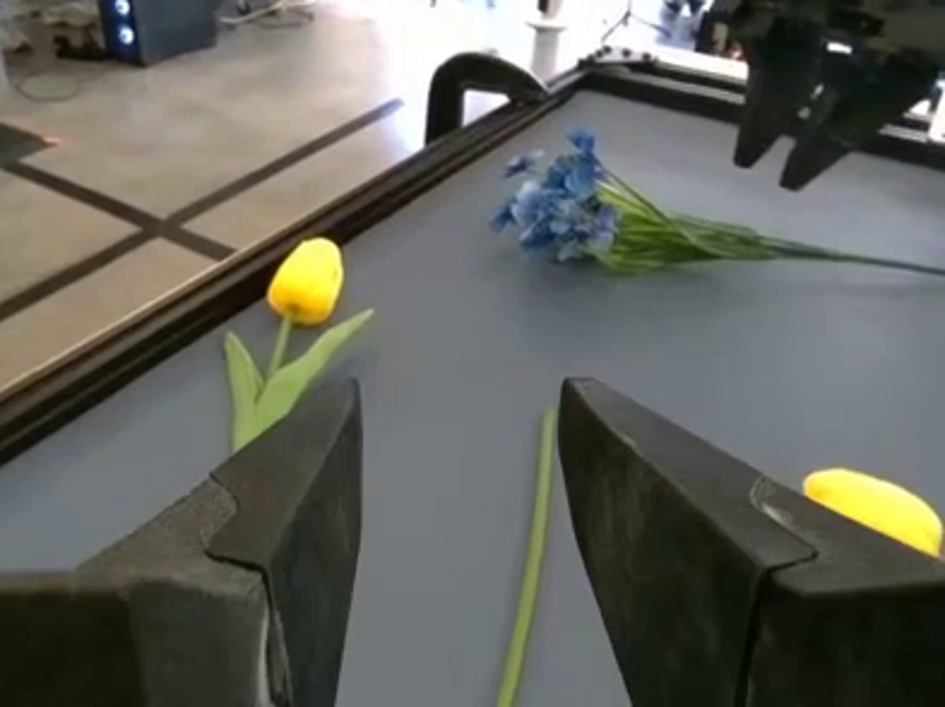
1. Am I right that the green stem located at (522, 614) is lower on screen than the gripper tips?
yes
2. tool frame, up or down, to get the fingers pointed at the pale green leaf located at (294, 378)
down
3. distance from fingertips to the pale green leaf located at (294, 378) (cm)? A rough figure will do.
24
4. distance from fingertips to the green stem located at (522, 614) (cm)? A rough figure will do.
19
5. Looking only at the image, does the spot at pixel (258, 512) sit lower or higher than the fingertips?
lower
